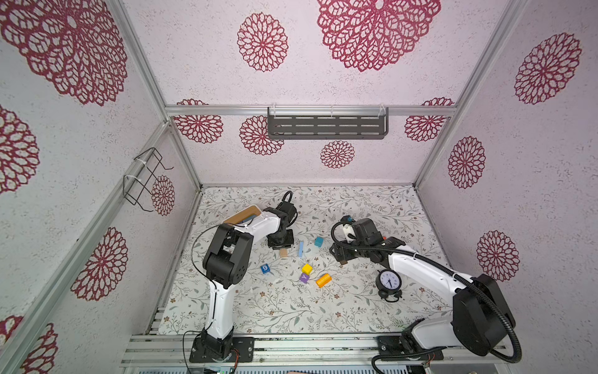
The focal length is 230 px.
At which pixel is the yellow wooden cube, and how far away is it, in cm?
(307, 269), 91.6 cm
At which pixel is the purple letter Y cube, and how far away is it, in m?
(304, 277), 0.903 m
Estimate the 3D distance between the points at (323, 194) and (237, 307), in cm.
67.0
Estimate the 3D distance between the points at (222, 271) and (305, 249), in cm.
49.9
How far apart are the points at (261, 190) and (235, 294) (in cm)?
54.5
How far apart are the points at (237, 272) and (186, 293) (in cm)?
46.9
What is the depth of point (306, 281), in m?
0.903
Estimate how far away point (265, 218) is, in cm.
67.9
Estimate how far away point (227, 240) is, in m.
0.599
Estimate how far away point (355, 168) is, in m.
1.224
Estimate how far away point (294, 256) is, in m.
0.978
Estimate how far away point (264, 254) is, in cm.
98.2
